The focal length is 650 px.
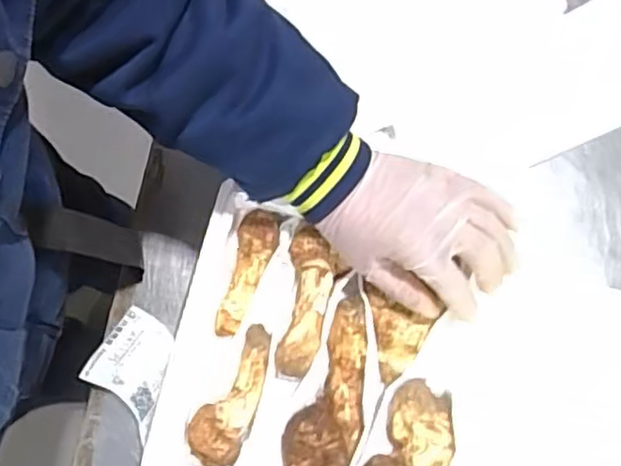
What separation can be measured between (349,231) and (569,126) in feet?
0.977

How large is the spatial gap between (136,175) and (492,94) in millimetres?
562

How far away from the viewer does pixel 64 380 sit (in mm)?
1180

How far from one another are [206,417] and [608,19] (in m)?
0.513

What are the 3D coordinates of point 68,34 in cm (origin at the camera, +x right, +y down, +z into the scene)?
(-13.0, -10.7, 34.6)

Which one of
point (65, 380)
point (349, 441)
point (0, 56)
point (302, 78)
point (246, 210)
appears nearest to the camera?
point (0, 56)

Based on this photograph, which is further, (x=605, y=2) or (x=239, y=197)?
(x=605, y=2)

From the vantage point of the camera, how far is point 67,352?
1179mm

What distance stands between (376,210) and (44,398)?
0.904m

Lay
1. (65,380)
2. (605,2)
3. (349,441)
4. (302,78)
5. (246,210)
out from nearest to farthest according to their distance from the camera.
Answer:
(302,78)
(349,441)
(246,210)
(605,2)
(65,380)

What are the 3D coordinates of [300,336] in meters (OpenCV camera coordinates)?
(-0.008, 0.074, 0.474)

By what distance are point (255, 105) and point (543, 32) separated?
14.44 inches

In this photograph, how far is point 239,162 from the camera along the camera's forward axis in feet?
1.372

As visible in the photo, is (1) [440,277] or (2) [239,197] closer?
(1) [440,277]

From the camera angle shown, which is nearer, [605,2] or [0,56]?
[0,56]

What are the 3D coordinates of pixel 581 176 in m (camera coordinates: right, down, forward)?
(0.253, -0.054, 0.614)

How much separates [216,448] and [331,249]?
0.161 meters

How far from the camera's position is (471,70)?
63.5 cm

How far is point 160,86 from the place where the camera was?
0.371 meters

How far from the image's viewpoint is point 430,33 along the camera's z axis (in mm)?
648

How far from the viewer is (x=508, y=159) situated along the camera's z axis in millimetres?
621

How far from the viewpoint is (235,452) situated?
0.462 meters

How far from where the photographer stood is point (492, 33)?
0.635 meters
